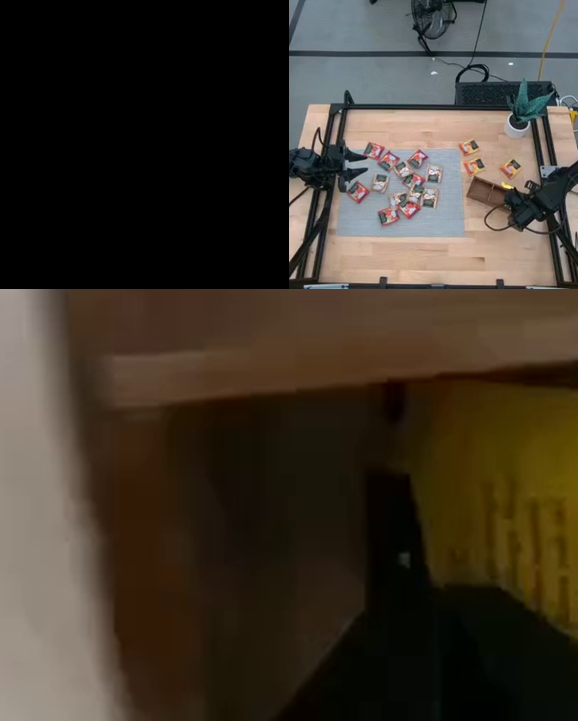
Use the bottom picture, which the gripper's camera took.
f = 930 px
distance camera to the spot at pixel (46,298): 0.12 meters.
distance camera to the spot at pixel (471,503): 0.10 meters.
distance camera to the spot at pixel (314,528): 0.12 meters.
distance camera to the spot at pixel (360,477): 0.12 meters.
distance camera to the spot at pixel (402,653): 0.08 meters.
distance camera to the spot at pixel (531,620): 0.09 meters.
